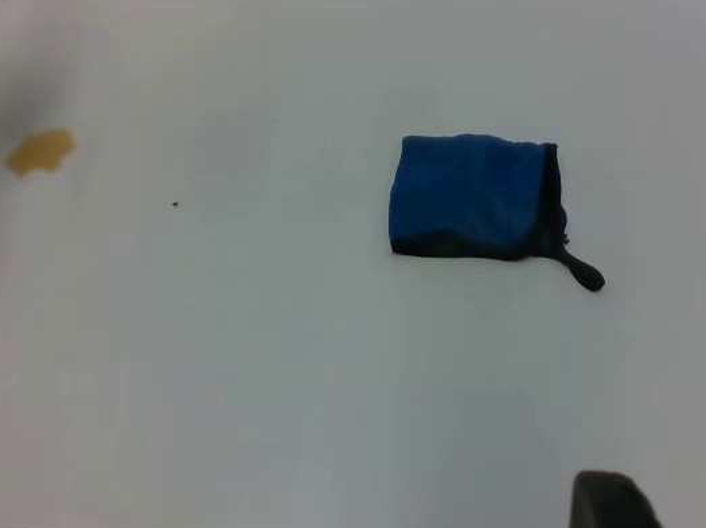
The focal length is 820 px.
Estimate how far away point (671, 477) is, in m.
0.493
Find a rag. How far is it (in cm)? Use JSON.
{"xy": [475, 198], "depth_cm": 58.6}
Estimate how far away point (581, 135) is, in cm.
64.3
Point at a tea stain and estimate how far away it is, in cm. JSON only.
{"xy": [39, 152], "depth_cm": 62.1}
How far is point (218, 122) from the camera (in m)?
0.641
